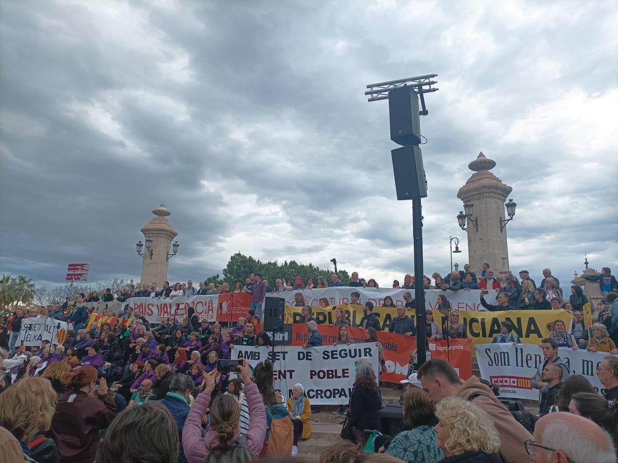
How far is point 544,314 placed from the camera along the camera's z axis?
10.1 meters

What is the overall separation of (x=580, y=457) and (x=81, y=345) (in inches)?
555

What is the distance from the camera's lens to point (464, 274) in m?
13.6

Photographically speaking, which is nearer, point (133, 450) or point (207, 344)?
point (133, 450)

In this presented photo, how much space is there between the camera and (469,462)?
229 cm

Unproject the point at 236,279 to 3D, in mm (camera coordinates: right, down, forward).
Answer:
(-10714, 7080, 61594)

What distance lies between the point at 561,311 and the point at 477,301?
2.87 meters

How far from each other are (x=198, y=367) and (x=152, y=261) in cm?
2093

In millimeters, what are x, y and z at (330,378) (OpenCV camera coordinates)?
(496, 3329, 9484)

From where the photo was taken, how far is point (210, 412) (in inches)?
119

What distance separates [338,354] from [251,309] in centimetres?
672

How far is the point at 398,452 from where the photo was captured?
298 cm

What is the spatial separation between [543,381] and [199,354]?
6.76 meters

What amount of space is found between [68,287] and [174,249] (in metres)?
43.3

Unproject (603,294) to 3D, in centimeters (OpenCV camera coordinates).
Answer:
(1337, 287, 1903)

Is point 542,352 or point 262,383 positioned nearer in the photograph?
point 262,383

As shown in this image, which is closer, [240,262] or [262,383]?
[262,383]

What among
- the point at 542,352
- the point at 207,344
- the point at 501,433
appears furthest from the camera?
the point at 207,344

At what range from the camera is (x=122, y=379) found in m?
10.1

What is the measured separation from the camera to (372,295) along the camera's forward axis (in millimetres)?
14016

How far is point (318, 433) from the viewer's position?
314 inches

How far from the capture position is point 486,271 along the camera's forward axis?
1330 centimetres

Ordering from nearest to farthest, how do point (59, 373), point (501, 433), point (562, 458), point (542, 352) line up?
point (562, 458), point (501, 433), point (59, 373), point (542, 352)
